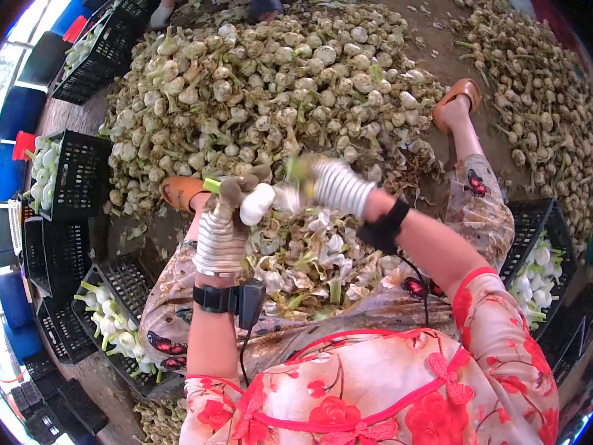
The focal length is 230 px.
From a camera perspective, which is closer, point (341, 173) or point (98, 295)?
point (341, 173)

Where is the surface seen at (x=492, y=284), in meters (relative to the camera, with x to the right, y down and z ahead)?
(0.238, 0.070, 0.191)

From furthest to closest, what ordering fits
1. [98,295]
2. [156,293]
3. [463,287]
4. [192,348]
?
[98,295], [156,293], [192,348], [463,287]

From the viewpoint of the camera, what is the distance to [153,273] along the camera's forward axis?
661 millimetres

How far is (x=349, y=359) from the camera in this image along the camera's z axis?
0.670ft

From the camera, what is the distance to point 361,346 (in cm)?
21.8

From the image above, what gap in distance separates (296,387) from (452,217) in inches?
17.52

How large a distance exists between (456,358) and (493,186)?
15.63 inches

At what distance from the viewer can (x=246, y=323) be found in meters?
0.285

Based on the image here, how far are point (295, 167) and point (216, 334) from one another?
0.904ft

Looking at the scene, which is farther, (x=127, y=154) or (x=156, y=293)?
(x=127, y=154)

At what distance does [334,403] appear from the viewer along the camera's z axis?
6.47 inches

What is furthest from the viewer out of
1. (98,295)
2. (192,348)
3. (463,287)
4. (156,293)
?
(98,295)

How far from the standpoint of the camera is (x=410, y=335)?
20.4cm

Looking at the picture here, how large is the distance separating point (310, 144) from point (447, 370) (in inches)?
23.69

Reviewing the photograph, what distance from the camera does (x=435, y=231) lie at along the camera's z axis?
0.252 meters

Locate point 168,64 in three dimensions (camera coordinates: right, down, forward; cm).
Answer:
(-30.4, -38.6, 38.5)

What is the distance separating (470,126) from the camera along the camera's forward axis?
446 mm

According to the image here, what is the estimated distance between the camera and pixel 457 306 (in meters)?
0.218

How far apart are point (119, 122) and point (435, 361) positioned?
81.9 cm

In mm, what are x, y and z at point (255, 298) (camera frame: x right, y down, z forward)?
(-54, 99, 282)

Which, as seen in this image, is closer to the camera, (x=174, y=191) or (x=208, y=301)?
(x=208, y=301)

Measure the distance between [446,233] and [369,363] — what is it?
18.4 centimetres
